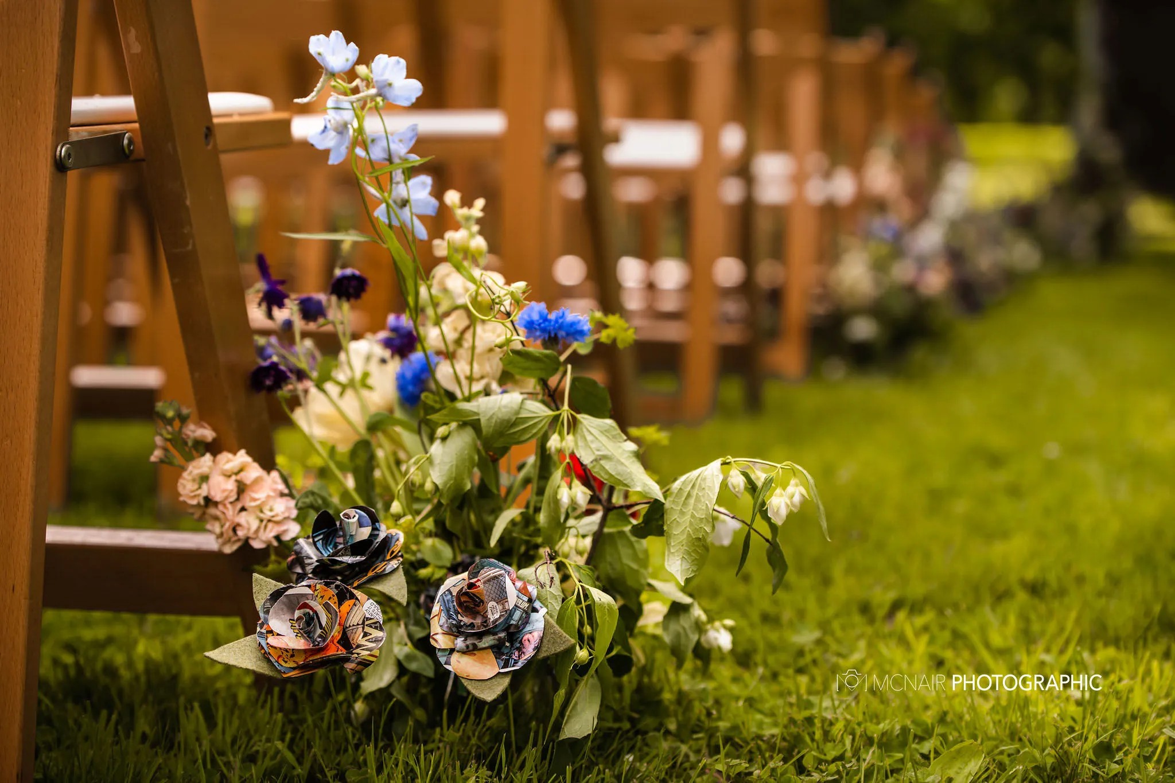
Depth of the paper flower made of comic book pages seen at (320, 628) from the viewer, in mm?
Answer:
Around 1012 mm.
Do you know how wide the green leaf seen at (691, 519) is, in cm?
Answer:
My estimate is 3.0 cm.
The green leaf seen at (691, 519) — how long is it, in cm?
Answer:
Probably 7.0 cm.
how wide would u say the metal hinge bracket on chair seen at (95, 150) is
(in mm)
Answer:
About 17 mm across.
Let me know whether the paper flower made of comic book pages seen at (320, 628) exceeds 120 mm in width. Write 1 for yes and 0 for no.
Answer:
0
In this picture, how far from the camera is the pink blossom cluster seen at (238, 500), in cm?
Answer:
It's 110.9 cm away.
